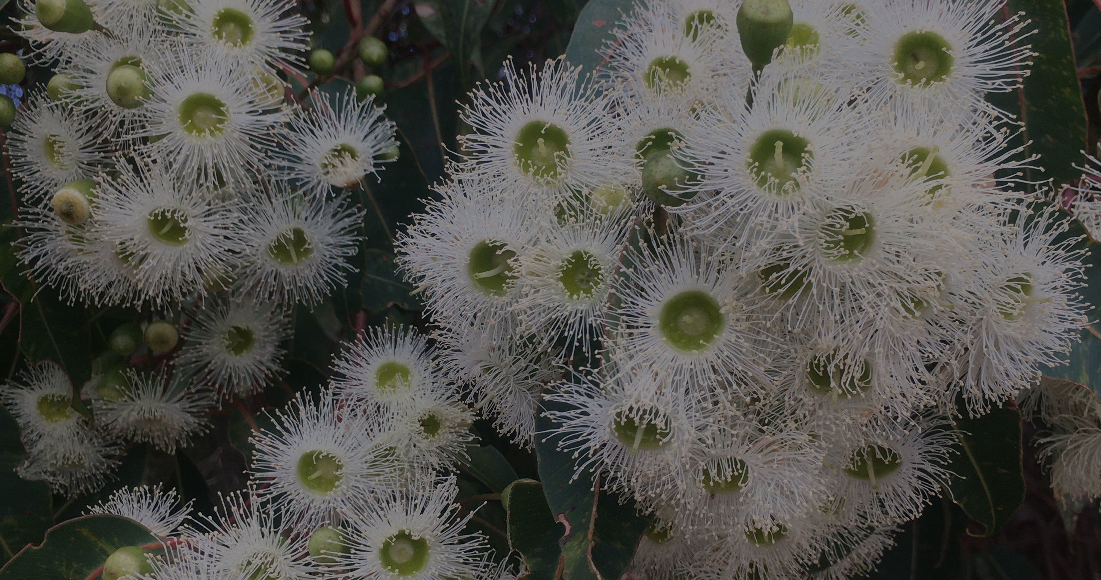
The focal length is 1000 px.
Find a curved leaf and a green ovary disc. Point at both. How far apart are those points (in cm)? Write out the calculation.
Curved leaf: pixel (988, 467), depth ≈ 19.6 cm
Green ovary disc: pixel (690, 321), depth ≈ 17.3 cm
Difference across the image ≈ 6.8 cm
Depth difference = 19.6 − 17.3 = 2.3 cm
Distance = √(difference across the image² + depth difference²) = √(6.8² + 2.3²) = 7.2 cm
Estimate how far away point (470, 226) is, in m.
0.189
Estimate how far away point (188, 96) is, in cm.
21.0
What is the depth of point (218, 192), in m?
0.214
